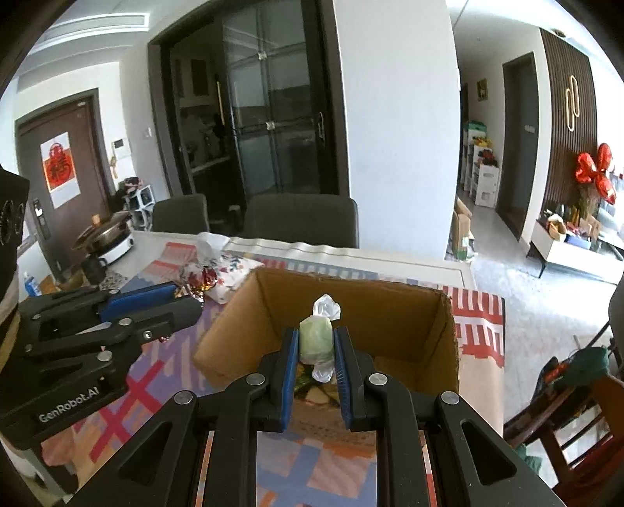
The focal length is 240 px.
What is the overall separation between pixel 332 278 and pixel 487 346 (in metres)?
0.303

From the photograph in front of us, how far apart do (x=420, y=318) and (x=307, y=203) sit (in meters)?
0.510

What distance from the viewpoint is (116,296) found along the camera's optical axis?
0.356 ft

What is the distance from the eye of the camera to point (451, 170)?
1041mm

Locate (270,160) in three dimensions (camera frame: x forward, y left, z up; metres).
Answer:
(1.467, 0.298, 0.722)

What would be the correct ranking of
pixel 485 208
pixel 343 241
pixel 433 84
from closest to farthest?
1. pixel 343 241
2. pixel 433 84
3. pixel 485 208

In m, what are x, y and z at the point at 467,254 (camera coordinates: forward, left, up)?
(1.286, -0.945, 0.091)

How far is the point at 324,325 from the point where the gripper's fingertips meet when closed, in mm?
12

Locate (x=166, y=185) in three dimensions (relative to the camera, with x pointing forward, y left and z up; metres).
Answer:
(1.733, 1.311, 0.733)

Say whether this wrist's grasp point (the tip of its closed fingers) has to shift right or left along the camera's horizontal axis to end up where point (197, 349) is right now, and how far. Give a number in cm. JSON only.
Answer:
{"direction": "left", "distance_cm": 11.3}

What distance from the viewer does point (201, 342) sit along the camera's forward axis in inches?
8.17

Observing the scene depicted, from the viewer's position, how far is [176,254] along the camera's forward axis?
67.6cm

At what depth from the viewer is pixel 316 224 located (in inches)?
26.52

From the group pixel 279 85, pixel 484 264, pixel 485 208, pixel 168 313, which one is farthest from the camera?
pixel 485 208

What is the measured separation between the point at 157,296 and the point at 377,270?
0.467 metres

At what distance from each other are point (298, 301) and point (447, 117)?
46.94 inches

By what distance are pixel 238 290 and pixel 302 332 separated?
0.555 feet

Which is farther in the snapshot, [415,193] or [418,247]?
[418,247]

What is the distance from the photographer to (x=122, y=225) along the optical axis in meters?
0.729

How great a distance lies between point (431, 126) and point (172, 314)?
1.294 metres

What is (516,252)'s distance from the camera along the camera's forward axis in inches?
69.03

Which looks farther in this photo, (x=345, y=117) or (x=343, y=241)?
(x=345, y=117)

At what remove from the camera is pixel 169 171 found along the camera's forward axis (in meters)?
1.667

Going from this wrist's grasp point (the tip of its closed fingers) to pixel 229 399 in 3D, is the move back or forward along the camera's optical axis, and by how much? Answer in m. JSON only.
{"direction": "back", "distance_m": 0.064}

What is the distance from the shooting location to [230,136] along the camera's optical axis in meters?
1.432

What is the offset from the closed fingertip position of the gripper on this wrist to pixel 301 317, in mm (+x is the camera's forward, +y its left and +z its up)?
(195, 21, -30)

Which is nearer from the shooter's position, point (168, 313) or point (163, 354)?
point (168, 313)
